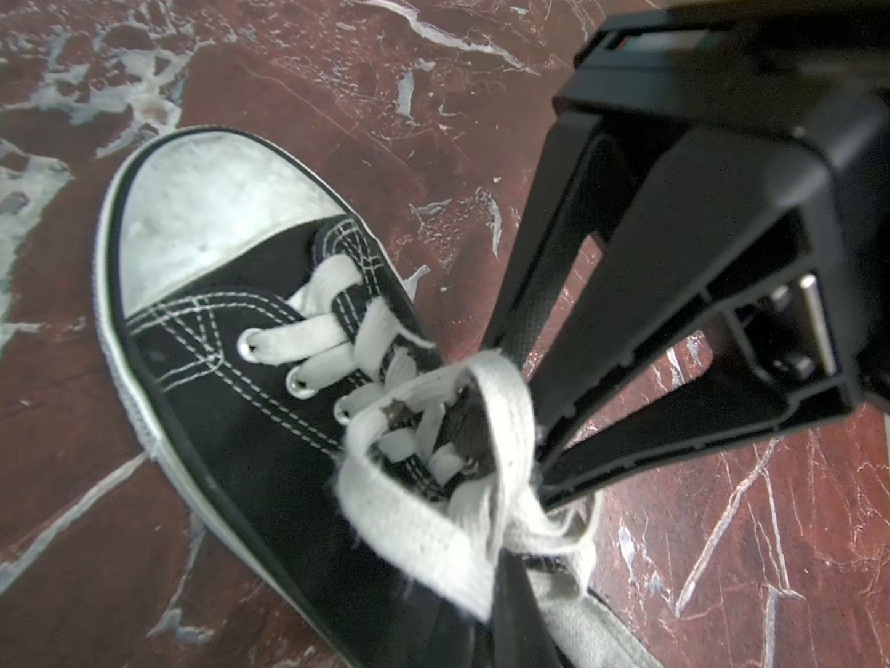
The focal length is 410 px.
**fingertips to the shoe, forward component along the gripper's axis only?**
That'd be 42 mm.

**Work out how the tool tip must move in its own frame to touch the scuffed white toe cap.**
83 mm to the left, 64 mm up and 70 mm forward in the gripper frame.

**Estimate the sideways and vertical offset of the shoe from the gripper's line of sight.**
Slide 60 mm to the left and 15 mm up.

